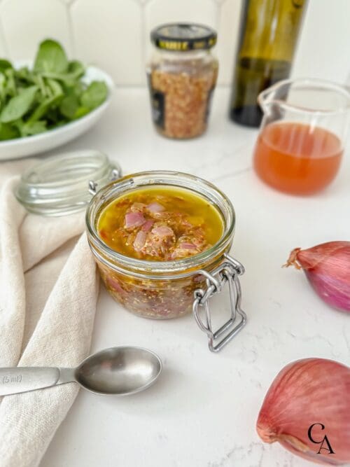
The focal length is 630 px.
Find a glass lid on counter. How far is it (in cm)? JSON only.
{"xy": [64, 181], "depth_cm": 48.7}
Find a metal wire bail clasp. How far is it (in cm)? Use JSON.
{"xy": [234, 300], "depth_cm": 41.6}
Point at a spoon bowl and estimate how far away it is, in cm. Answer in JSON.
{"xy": [119, 370], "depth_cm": 38.8}
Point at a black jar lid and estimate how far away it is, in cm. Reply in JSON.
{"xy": [183, 37], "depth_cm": 56.7}
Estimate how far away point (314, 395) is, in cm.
35.7
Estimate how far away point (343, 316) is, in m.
0.43
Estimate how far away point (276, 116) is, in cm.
54.8
